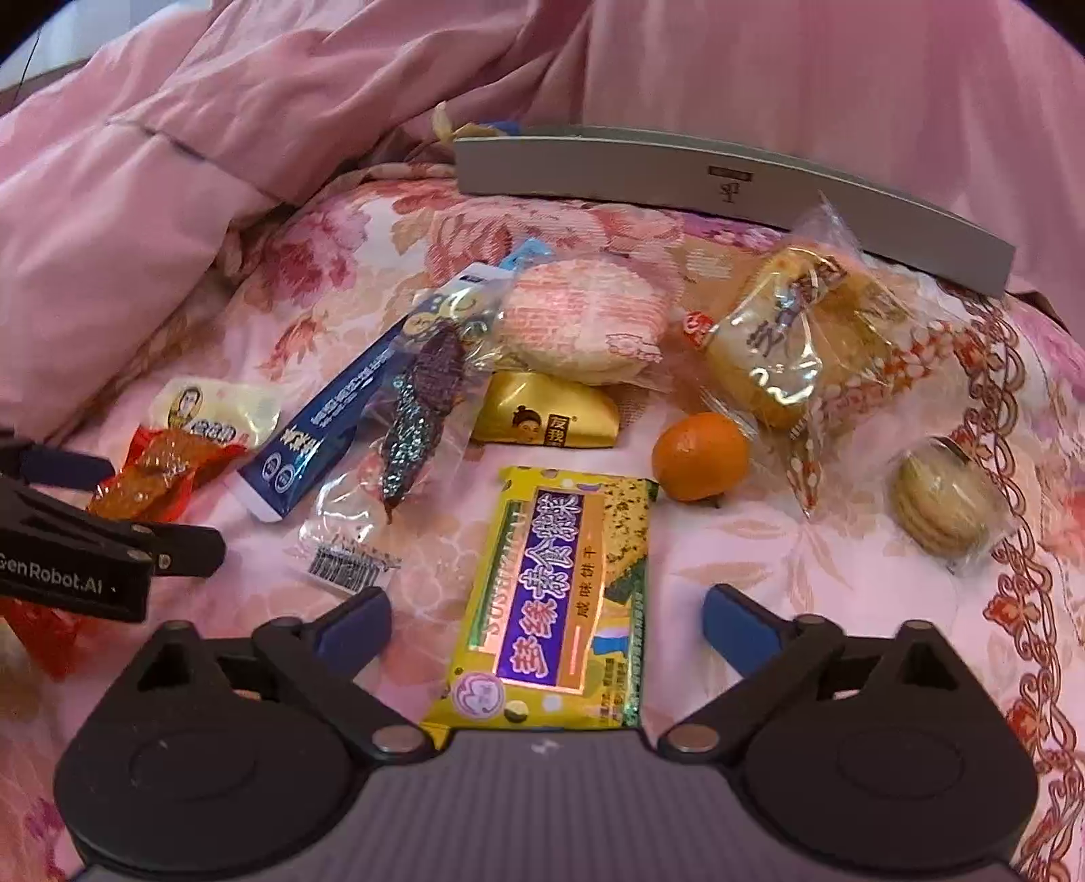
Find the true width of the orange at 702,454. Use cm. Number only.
3.5
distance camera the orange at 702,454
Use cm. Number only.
16.3
